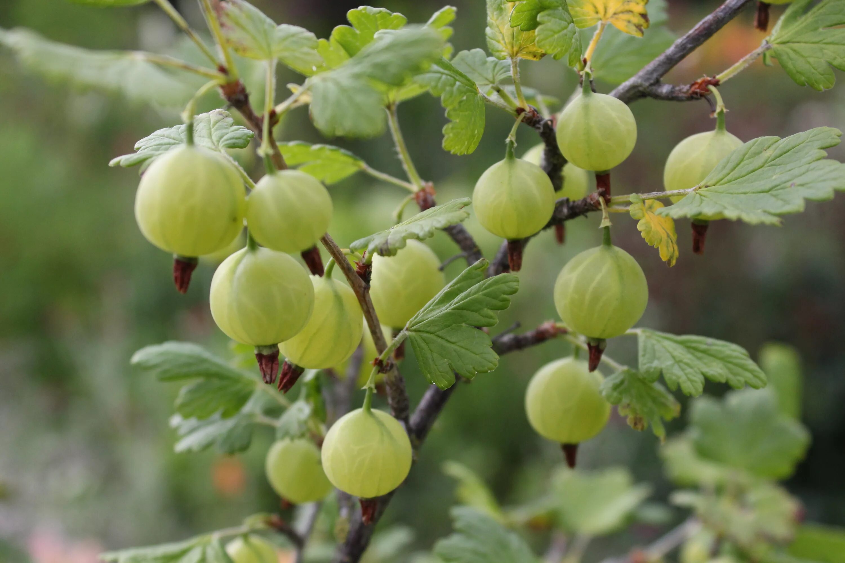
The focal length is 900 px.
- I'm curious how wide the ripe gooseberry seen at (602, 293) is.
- 1.5 cm
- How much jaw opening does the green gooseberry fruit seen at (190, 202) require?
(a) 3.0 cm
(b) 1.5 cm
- b
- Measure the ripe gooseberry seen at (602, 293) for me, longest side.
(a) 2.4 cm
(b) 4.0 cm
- a
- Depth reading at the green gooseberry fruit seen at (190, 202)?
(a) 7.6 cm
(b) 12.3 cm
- b
